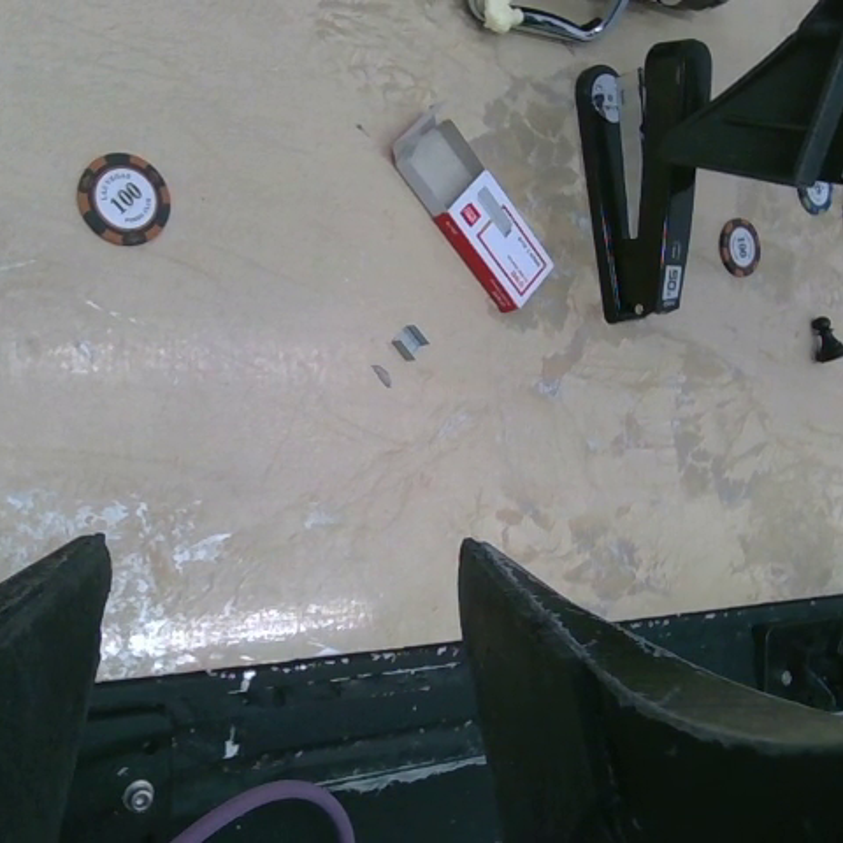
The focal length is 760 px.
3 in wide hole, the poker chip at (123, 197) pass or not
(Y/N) Y.
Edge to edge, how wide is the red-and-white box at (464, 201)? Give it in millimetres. ~41 mm.
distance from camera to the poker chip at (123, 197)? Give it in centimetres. ~32.6 cm.
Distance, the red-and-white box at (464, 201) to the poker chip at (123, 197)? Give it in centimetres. ~17.3 cm.
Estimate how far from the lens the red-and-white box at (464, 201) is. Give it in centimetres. ~39.1 cm.
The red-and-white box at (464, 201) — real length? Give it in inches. ~4.3 in.
